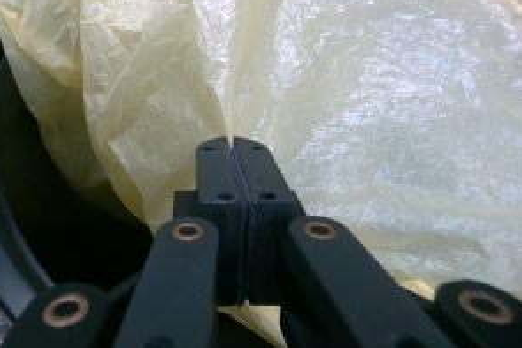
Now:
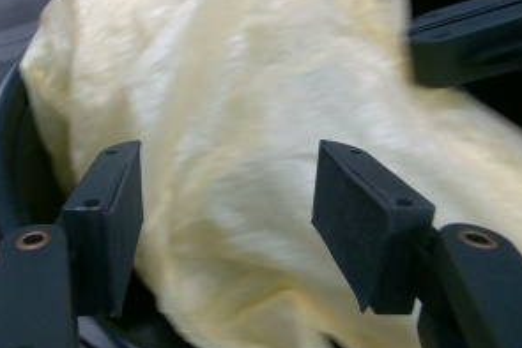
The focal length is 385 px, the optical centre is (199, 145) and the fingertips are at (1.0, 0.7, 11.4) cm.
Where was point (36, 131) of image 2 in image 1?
[16, 89]
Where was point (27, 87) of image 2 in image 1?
out of view
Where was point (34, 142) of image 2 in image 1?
[15, 103]
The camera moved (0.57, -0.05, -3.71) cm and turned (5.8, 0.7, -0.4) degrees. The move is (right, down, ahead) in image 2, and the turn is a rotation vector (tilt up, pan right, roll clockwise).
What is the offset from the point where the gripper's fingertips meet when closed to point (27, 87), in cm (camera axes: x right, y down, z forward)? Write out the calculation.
Match in image 1: out of view, so can't triangulate
Depth by eye ≈ 18.3 cm
Right of the camera = (x - centre x) × depth / focal length = (27 - 199) × 18.3 / 385 = -8.2 cm
Down from the camera = (y - centre y) × depth / focal length = (87 - 145) × 18.3 / 385 = -2.8 cm
Offset = (right, down, depth) - fingertips = (-8.2, -2.8, 18.3) - (1.0, 0.7, 11.4) = (-9.2, -3.5, 6.9) cm
Would closing now pinch that exact spot? no
